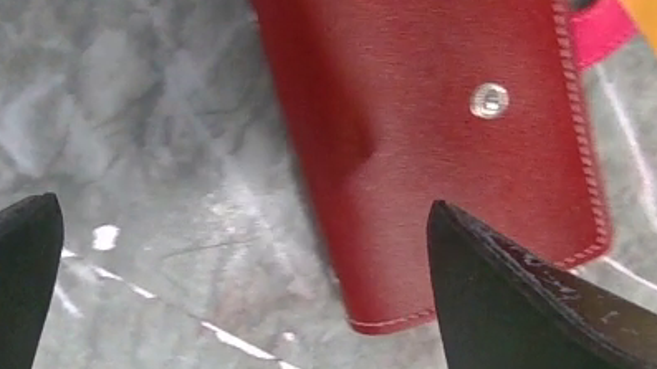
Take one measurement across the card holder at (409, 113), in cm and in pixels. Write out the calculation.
True span ≈ 7.3 cm
Opposite edges: (294, 147), (577, 65)
Span in pixels = √((577 − 294)² + (147 − 65)²) = 295 px
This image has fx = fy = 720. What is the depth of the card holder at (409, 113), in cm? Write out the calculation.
Distance from the camera = focal length × true span ÷ span in pixels = 720 × 7.3 ÷ 295 = 17.8 cm
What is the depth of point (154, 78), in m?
0.176
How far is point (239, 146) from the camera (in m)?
0.186
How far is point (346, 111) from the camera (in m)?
0.173
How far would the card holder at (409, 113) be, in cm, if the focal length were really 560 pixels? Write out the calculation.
Distance from the camera = focal length × true span ÷ span in pixels = 560 × 7.3 ÷ 295 = 13.9 cm
